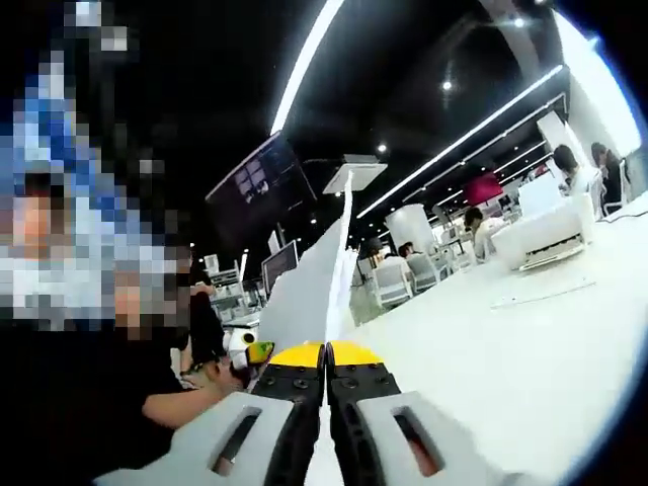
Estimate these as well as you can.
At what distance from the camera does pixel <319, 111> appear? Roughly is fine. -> 232cm.
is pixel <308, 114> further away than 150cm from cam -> Yes.
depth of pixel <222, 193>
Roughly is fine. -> 99cm.
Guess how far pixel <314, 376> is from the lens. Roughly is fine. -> 8cm.
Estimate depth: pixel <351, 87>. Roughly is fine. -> 204cm.
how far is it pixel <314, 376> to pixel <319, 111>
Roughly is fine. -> 286cm.
